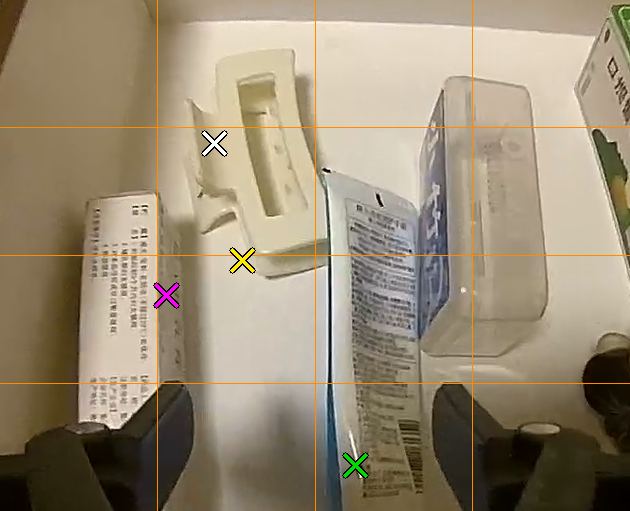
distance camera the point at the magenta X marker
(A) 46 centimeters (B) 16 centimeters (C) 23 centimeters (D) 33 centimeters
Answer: (C)
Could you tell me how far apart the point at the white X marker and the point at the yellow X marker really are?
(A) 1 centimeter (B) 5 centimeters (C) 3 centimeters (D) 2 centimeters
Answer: (B)
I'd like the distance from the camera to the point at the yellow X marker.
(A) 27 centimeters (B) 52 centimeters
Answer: (A)
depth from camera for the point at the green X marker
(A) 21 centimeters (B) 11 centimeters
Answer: (A)
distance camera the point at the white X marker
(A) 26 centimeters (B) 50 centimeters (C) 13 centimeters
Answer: (A)
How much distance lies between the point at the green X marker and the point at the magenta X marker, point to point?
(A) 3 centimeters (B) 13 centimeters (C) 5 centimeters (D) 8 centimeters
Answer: (D)
